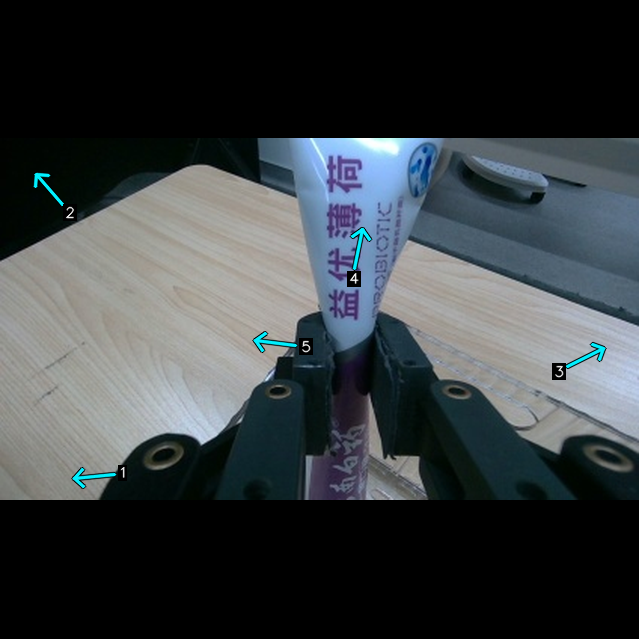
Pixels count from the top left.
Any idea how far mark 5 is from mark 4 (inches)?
7.6 in
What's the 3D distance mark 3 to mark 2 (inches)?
58.7 in
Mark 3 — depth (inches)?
10.2 in
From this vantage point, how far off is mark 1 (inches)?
7.4 in
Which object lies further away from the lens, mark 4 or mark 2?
Mark 2
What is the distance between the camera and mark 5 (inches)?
10.0 in
